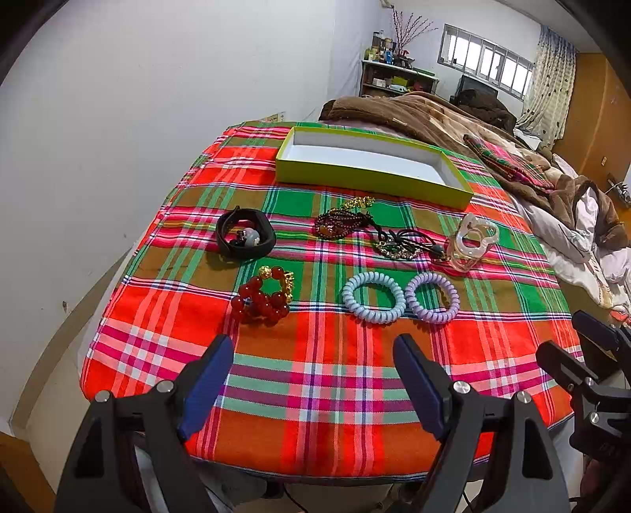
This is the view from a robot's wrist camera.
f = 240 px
Give the depth of the surface at column 138, row 300 relative to the camera.
=> The camera is separated from the surface at column 138, row 300 by 17.7 cm.
Quick one: depth of the surface at column 130, row 407?
=> The photo places the surface at column 130, row 407 at a depth of 5.5 cm.
Is it the surface at column 182, row 274 or the surface at column 238, row 309 that's closer to the camera?
=> Of the surface at column 238, row 309 and the surface at column 182, row 274, the one nearer the lens is the surface at column 238, row 309.
What's the z-distance of the surface at column 234, row 375 from the camera?
=> The camera depth at the surface at column 234, row 375 is 15.1 cm.
From where this photo was taken, how far away is the surface at column 473, row 177?
=> In camera coordinates, the surface at column 473, row 177 has a depth of 38.7 cm.
